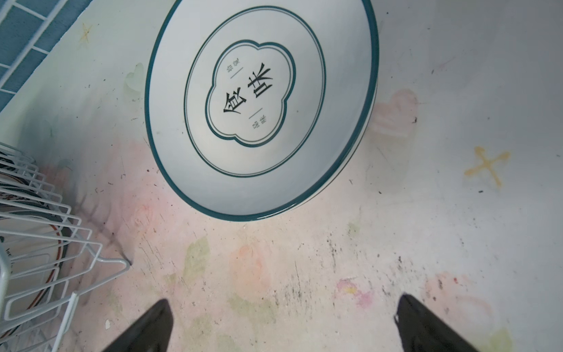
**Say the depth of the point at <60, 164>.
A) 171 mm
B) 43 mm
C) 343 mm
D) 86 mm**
C)

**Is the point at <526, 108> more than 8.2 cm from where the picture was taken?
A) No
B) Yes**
B)

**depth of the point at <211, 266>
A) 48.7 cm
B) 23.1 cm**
B)

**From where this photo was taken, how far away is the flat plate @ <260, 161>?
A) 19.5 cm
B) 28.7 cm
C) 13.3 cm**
A)

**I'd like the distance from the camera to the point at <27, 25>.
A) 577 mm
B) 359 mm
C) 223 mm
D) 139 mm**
B)

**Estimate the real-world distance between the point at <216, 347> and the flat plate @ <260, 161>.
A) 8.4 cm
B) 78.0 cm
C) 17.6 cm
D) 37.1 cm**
C)

